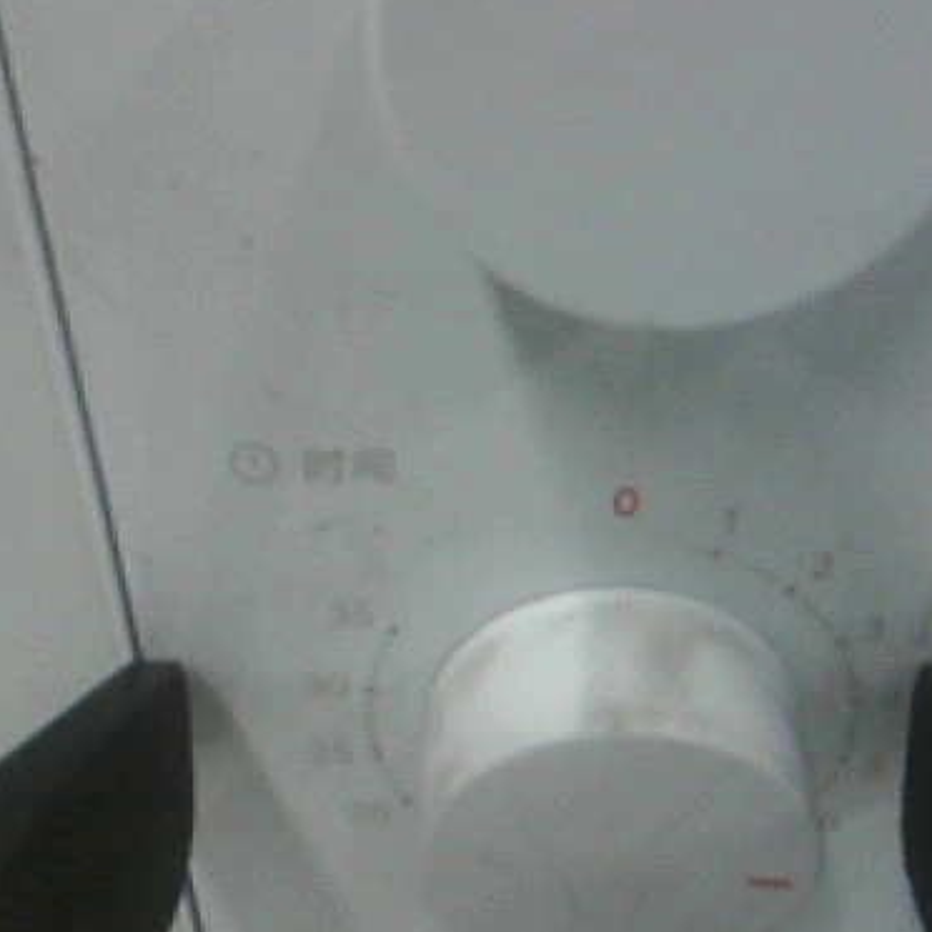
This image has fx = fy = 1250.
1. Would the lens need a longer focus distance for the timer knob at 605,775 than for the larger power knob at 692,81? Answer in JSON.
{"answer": "yes"}
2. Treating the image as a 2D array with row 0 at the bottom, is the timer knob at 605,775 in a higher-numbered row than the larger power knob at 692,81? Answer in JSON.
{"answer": "no"}
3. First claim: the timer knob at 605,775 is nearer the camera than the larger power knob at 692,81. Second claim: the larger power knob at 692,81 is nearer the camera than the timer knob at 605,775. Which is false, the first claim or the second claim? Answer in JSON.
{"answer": "the first claim"}
